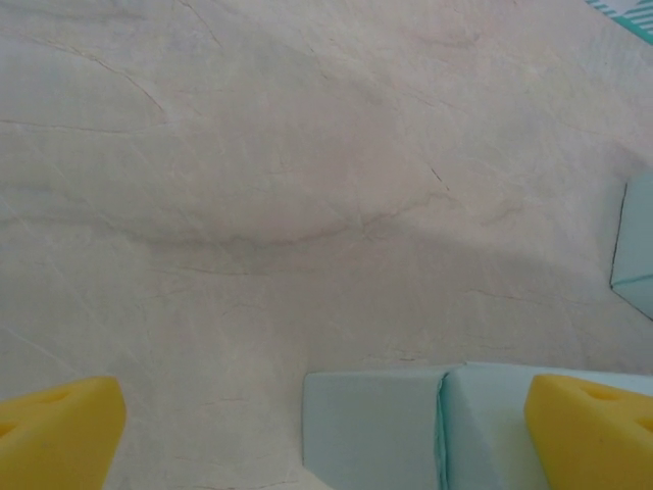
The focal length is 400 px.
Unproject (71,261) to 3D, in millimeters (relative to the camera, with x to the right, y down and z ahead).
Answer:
(-104, 6, 166)

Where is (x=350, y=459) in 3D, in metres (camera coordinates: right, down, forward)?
(0.010, 0.075, 0.140)

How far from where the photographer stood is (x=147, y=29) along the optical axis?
0.679 ft

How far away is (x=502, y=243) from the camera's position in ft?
0.840

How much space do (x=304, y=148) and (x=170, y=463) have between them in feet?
0.534

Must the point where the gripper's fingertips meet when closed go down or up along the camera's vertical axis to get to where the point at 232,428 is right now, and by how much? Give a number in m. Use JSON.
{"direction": "down", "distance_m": 0.043}

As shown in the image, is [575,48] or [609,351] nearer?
[609,351]

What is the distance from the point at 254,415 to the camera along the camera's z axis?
0.175 m

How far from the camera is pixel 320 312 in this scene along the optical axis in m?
0.199

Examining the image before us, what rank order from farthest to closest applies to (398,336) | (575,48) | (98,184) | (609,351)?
(575,48) > (609,351) > (398,336) > (98,184)

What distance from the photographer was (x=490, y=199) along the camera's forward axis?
262mm

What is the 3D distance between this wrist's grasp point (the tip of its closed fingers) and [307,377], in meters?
0.096

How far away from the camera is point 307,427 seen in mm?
176

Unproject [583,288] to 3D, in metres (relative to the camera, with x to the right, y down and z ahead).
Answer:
(0.179, 0.029, 0.271)

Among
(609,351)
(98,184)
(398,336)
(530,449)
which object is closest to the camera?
(530,449)

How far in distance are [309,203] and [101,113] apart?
0.108 meters

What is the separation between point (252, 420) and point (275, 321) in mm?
44

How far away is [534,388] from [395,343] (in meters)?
0.120

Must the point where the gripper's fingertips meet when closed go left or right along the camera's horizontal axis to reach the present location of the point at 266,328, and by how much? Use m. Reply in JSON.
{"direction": "left", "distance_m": 0.026}

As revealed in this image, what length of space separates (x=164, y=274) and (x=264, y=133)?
0.299 feet

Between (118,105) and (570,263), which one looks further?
(570,263)

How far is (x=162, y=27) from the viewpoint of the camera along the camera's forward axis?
0.691ft

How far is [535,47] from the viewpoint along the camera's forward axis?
1.079ft

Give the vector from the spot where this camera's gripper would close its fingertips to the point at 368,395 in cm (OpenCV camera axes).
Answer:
(1.5, 1.5, 4.1)

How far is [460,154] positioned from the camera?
26.4 cm

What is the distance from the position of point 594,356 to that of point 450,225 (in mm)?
131

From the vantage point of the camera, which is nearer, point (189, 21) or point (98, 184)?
point (98, 184)
